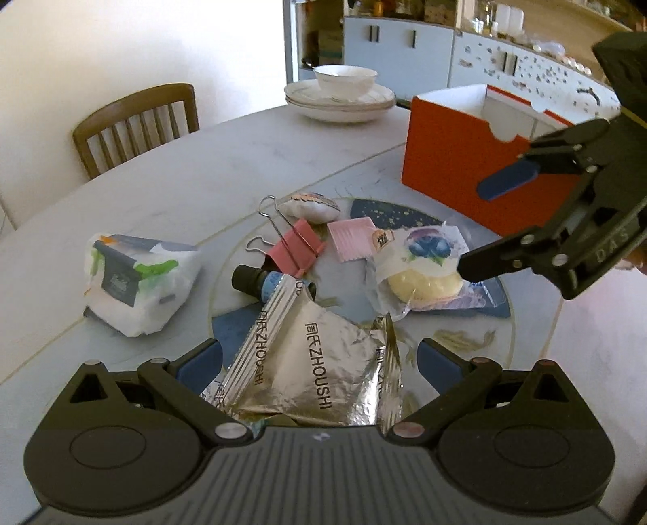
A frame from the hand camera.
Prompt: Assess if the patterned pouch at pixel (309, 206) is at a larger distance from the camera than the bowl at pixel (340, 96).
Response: no

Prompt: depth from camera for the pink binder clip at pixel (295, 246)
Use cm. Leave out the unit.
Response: 24.1

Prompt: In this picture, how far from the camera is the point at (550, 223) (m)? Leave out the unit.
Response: 0.108

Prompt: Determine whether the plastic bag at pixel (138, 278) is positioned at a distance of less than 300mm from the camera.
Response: yes

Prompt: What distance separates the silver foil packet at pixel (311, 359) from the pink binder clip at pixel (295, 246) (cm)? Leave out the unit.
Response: 11.4

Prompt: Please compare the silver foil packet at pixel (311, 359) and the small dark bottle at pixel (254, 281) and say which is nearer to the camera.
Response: silver foil packet

